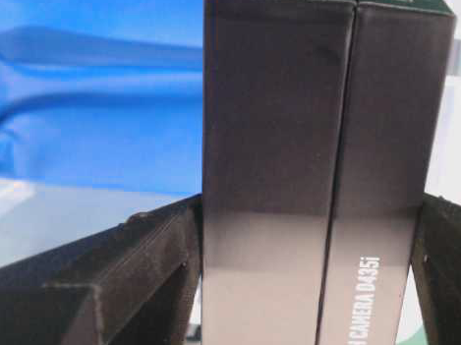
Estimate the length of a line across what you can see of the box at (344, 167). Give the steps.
True size ≈ 4.7 cm
Edges: (202, 166), (427, 169)
Size in the image = √((427 − 202)² + (169 − 166)²) = 225 px
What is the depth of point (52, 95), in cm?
42.4
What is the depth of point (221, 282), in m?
0.151
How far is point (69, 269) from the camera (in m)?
0.099
